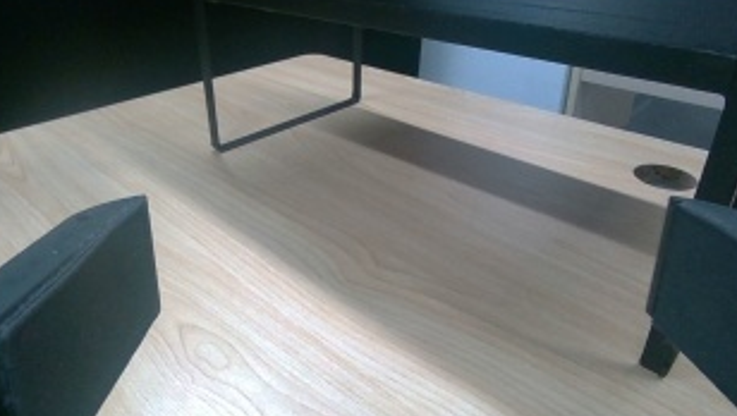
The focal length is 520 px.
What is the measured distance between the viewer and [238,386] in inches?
12.37

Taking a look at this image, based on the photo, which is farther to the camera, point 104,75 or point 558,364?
point 104,75

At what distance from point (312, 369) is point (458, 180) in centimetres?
28.6

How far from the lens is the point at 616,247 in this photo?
0.44 meters

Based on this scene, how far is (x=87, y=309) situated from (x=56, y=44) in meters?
0.95

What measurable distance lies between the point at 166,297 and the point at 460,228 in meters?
0.25

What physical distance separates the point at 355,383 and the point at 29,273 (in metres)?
0.27

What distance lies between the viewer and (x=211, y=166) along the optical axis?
576mm

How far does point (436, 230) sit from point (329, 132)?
254 mm

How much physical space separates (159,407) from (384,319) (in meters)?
0.15

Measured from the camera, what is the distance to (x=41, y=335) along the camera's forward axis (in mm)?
62

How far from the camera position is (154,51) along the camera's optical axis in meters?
0.94

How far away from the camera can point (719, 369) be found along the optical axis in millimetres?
81

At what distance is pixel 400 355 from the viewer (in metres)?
0.34

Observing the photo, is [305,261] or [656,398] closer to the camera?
[656,398]

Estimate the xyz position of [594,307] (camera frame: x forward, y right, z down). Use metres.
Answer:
(0.377, 0.160, 0.070)

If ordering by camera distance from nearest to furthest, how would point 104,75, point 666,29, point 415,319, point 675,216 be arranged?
point 675,216
point 666,29
point 415,319
point 104,75

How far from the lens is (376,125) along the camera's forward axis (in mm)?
682

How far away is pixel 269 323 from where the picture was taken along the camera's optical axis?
36.1 cm

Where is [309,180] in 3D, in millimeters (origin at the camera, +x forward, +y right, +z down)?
(546, -62, -29)

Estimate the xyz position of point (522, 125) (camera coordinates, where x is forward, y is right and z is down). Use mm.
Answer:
(681, 202, -109)

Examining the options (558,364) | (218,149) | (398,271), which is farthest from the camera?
(218,149)

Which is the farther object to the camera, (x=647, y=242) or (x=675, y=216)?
(x=647, y=242)
